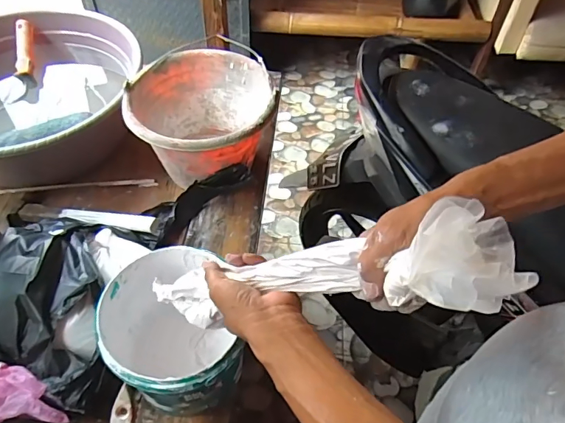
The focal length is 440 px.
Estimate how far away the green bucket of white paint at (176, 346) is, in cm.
54.2
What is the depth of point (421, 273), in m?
0.332
